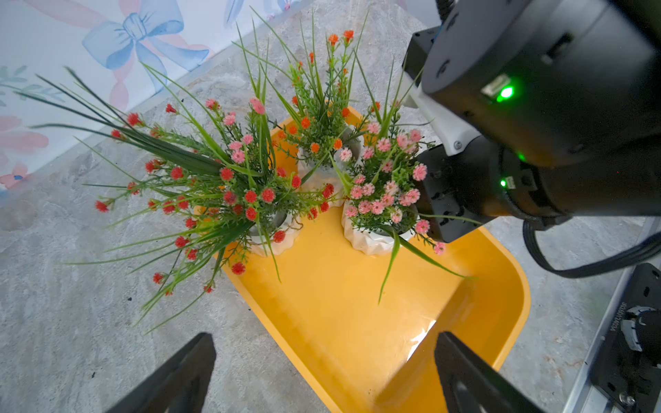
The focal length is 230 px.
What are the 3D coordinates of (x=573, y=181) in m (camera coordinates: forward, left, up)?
(0.097, -0.104, 0.012)

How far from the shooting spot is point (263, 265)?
1.033ft

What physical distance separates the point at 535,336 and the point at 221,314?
41.6 centimetres

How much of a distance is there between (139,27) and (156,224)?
0.901 feet

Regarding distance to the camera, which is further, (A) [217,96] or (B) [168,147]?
(A) [217,96]

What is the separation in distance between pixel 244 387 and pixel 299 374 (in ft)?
0.216

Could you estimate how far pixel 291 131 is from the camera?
251 mm

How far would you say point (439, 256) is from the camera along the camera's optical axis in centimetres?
32.7

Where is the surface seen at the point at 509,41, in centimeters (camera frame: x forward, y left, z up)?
(6.5, -5.2, 4.5)

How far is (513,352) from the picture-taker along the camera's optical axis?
0.987ft

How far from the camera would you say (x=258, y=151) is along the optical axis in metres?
0.206

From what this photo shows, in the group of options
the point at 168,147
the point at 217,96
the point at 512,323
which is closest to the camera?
the point at 168,147

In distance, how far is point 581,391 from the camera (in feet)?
0.957

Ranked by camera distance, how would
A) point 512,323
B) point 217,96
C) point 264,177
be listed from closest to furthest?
point 264,177 < point 512,323 < point 217,96

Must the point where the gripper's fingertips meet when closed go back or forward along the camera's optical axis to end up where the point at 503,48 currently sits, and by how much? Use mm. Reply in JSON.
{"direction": "back", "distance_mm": 29}

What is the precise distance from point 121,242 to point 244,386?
0.801ft

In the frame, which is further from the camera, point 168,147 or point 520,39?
point 168,147

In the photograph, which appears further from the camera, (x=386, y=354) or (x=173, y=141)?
(x=386, y=354)

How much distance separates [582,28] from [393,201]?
0.119 metres

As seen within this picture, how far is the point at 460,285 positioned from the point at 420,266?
0.058 meters

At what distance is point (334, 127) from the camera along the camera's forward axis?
9.38 inches

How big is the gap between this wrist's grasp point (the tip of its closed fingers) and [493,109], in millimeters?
103

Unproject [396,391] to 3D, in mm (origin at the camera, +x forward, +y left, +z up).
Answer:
(277, -86, -203)

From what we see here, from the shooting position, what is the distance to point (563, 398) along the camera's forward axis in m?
0.289

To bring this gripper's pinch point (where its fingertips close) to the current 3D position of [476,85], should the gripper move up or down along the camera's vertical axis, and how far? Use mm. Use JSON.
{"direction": "up", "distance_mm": 88}

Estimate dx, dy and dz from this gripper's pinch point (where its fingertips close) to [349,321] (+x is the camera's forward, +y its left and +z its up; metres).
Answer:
(0.204, -0.031, -0.084)

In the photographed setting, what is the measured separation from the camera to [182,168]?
17.3 centimetres
